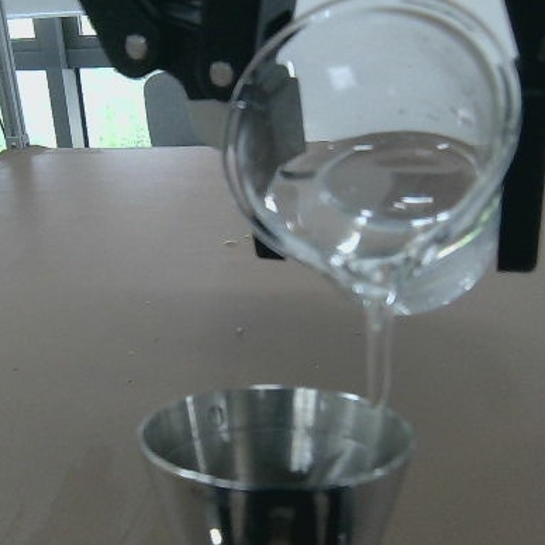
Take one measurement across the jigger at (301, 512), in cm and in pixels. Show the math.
Actual span ≈ 3.9 cm
Edges: (166, 512), (389, 512)
Span in the image = 389 − 166 = 223 px
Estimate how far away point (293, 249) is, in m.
0.120
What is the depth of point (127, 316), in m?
0.592
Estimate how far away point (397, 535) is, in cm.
34.4
